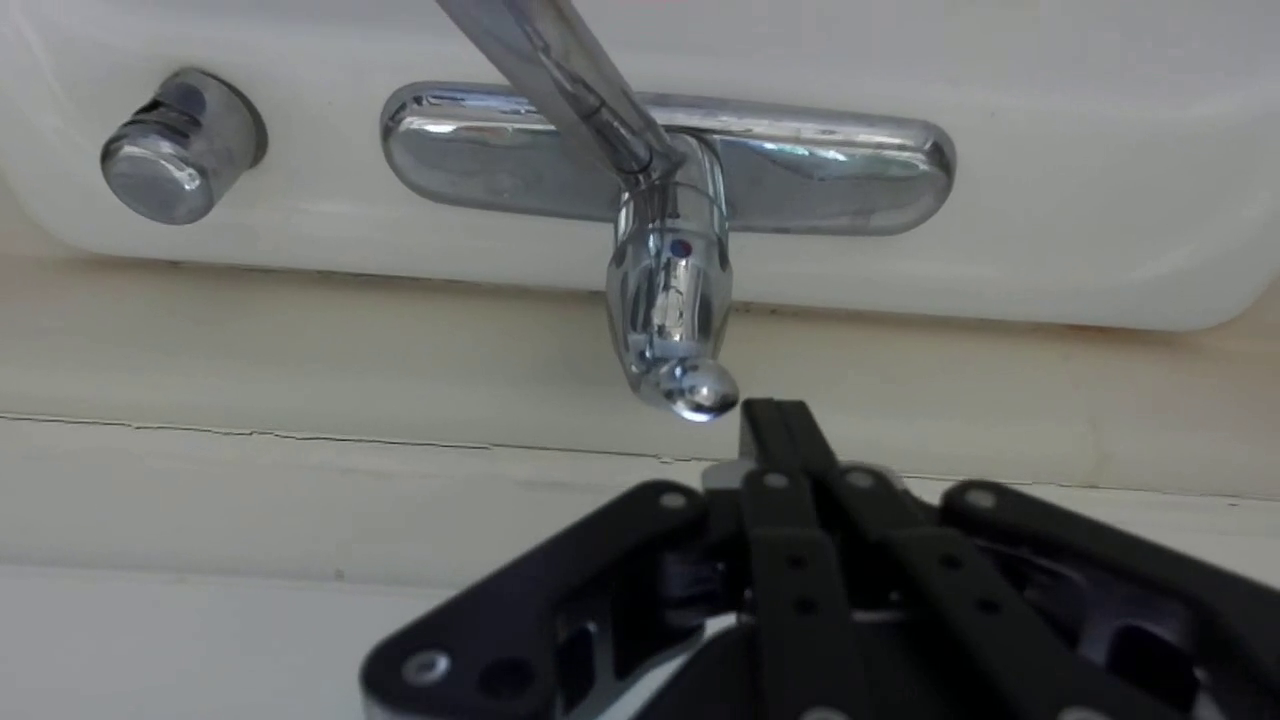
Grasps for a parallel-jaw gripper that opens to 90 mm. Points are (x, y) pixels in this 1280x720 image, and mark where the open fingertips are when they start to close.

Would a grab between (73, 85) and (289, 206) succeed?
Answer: Yes

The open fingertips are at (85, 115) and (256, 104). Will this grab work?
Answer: Yes

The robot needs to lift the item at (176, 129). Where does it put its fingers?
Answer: [[115, 85], [254, 203]]

